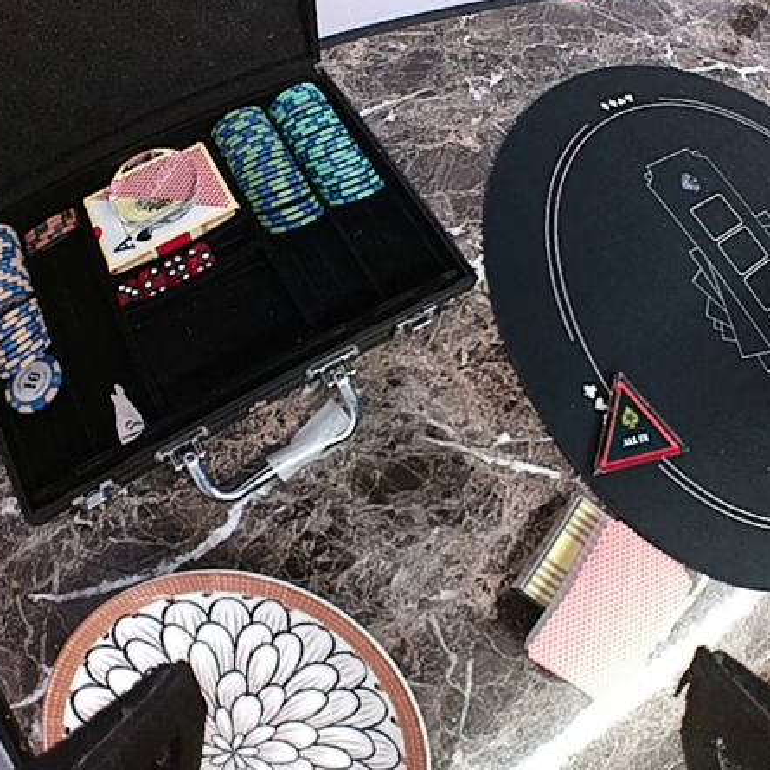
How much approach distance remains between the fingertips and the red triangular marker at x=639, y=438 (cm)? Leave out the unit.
25.7
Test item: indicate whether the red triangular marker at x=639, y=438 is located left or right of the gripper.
right
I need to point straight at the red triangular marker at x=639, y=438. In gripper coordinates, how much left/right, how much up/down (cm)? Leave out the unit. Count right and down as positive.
(13.0, 9.2)
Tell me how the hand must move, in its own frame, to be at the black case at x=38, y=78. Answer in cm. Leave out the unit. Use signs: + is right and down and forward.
(-24.3, -14.6, 26.2)
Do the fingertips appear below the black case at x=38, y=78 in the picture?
Yes.
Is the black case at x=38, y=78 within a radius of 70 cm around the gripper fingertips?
Yes.
